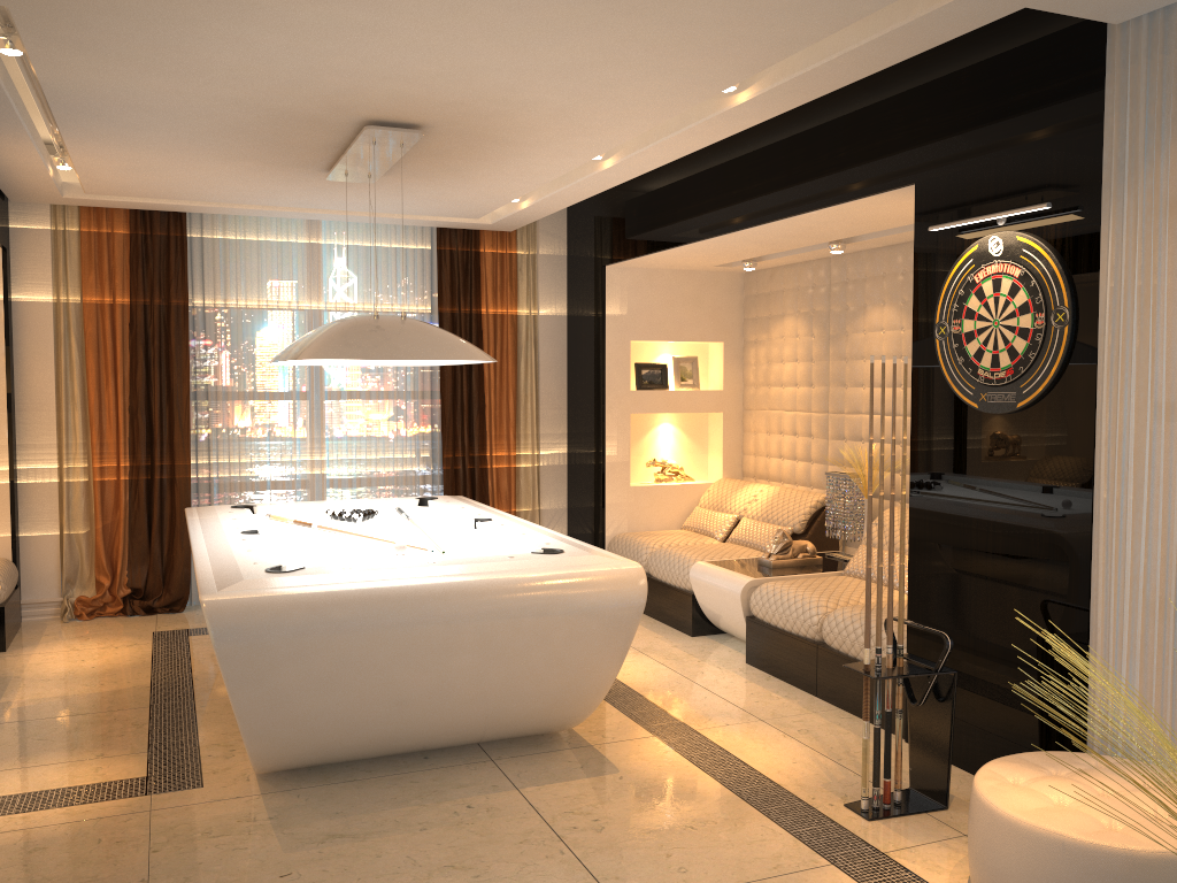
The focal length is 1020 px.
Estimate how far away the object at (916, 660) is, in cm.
365.4
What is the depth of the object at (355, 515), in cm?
554.4
